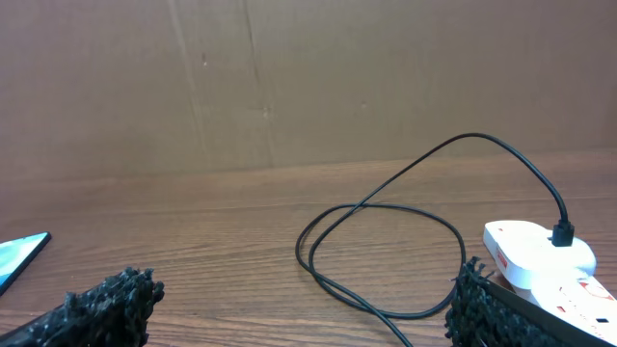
Q: How far forward is the white adapter, measured from the fingertips along where the gripper points in metres? Roughly is fine. Digits only.
A: 0.13
Q: can u tell if the white adapter is left or right of gripper
A: right
